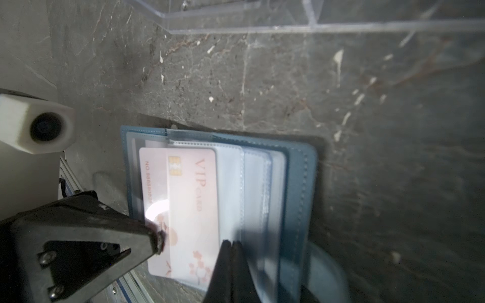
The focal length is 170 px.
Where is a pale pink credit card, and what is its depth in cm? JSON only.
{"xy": [192, 204], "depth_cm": 10.2}
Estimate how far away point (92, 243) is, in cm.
13.1
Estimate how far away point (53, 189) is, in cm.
13.8
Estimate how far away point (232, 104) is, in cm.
9.4
